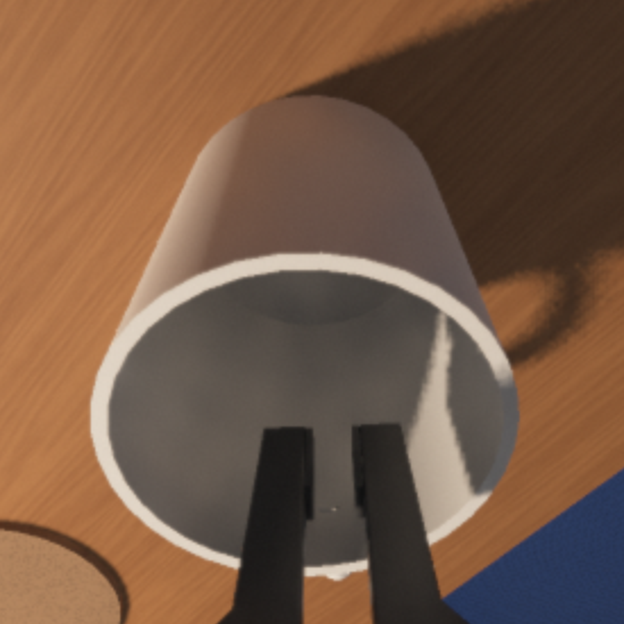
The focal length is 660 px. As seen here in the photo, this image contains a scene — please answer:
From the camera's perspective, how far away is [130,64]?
0.600ft

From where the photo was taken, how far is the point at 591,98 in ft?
0.61

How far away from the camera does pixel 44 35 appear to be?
17.9cm

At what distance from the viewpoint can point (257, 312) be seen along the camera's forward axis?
22.4cm

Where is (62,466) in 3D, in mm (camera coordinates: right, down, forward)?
(-97, 58, 270)

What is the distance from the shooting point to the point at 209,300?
0.682 feet

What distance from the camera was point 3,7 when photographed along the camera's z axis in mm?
175

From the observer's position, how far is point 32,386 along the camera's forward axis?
24.8 cm

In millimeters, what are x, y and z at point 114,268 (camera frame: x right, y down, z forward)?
(-65, -15, 220)

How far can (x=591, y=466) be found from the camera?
27.0 cm

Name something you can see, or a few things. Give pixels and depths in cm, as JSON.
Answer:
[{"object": "mug", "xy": [302, 336], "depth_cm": 22.1}, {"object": "coaster", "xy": [1, 597], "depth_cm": 30.8}]
